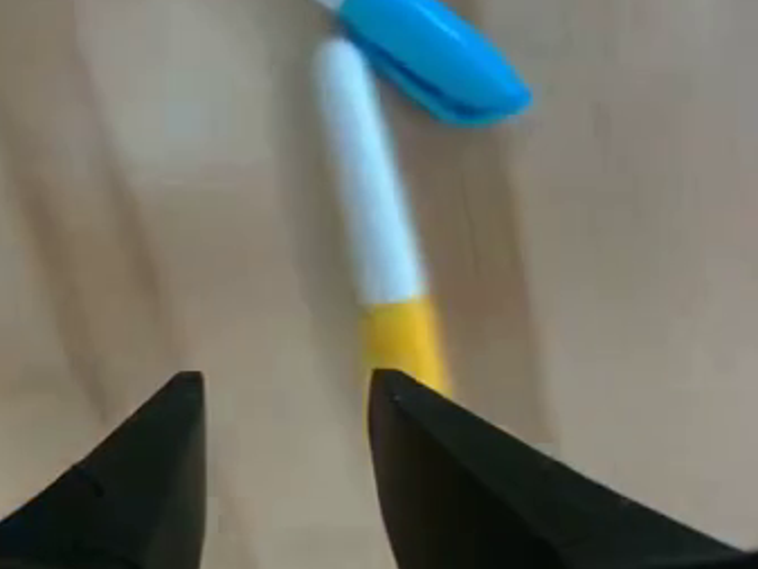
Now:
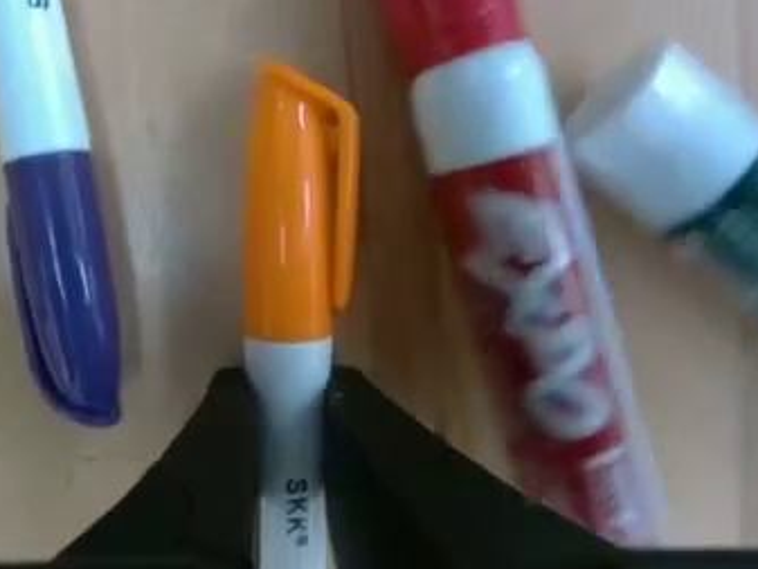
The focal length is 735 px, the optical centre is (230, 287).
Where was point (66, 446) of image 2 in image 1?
out of view
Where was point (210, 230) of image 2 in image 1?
out of view
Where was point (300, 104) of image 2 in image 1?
out of view
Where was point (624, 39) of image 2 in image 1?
out of view
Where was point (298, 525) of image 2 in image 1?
out of view
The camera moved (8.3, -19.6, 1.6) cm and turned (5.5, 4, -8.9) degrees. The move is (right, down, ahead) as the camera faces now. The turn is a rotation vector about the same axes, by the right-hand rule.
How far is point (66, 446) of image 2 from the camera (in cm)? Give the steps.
Same point in image 1: out of view, so can't triangulate
Depth by eye: about 10.8 cm
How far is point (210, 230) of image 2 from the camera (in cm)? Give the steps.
Same point in image 1: out of view, so can't triangulate
Depth by eye: about 10.3 cm
